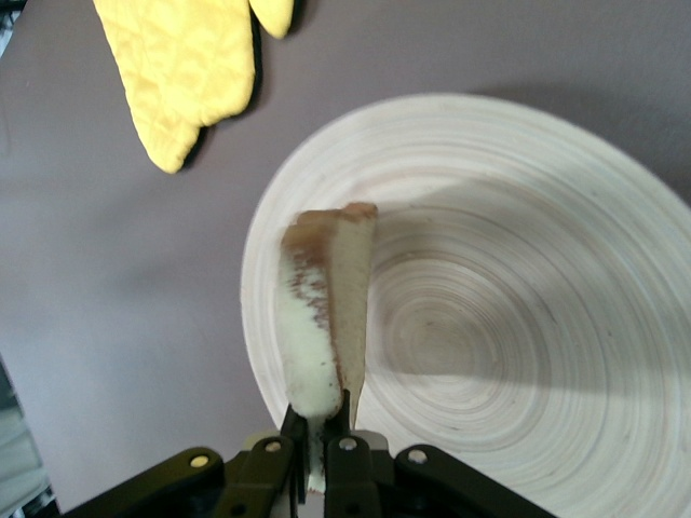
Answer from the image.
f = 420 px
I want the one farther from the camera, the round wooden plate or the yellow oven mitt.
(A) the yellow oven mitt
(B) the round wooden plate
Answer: (A) the yellow oven mitt
